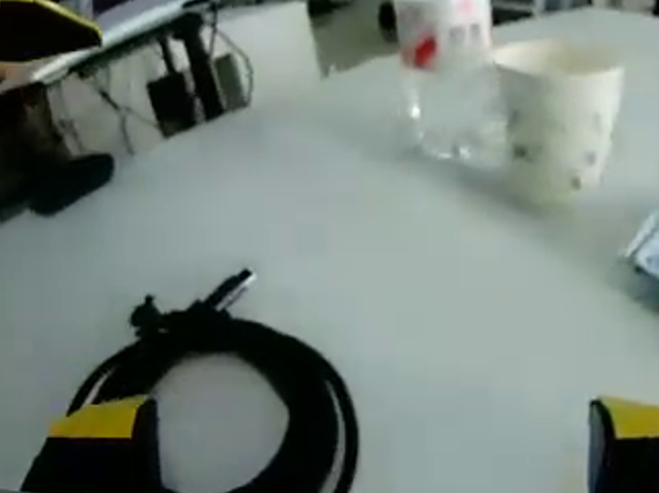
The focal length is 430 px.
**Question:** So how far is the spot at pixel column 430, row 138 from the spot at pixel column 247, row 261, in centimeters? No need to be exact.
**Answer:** Estimated: 15 centimetres.

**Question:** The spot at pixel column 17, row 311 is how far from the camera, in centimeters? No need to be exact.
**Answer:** It's about 24 centimetres away.

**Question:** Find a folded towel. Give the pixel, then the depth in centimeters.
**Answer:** I don't see a folded towel.

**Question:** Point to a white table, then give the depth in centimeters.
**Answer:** column 526, row 409, 13 centimetres

